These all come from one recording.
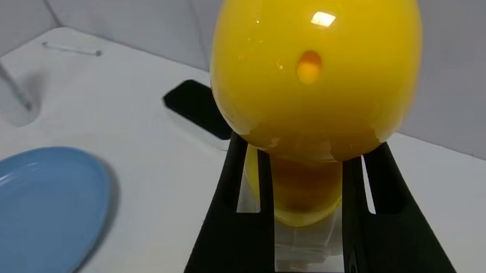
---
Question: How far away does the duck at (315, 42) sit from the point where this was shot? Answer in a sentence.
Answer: The camera is separated from the duck at (315, 42) by 2.8 inches.

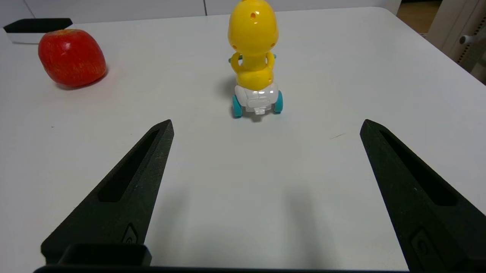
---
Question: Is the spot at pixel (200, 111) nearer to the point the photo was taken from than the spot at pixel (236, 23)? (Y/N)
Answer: N.

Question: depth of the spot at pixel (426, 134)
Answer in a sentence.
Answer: From the lens, the spot at pixel (426, 134) is about 10.0 inches away.

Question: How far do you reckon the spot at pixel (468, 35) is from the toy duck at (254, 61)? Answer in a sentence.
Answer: The Euclidean distance from the spot at pixel (468, 35) to the toy duck at (254, 61) measures 39.9 inches.

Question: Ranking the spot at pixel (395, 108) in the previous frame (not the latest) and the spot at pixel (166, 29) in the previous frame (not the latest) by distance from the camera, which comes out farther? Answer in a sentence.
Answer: Of the spot at pixel (395, 108) in the previous frame (not the latest) and the spot at pixel (166, 29) in the previous frame (not the latest), the camera is farther from the spot at pixel (166, 29) in the previous frame (not the latest).

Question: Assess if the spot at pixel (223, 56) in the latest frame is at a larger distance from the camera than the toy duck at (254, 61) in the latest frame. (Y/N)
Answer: Y.

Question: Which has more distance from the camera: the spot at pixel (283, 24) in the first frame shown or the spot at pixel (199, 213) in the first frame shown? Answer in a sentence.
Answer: Checking the spot at pixel (199, 213) in the first frame shown against the spot at pixel (283, 24) in the first frame shown, the farther from the camera turns out to be the spot at pixel (199, 213) in the first frame shown.

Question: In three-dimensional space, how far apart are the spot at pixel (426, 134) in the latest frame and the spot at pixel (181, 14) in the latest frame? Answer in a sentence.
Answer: The vector from the spot at pixel (426, 134) in the latest frame to the spot at pixel (181, 14) in the latest frame has a length of 21.3 inches.

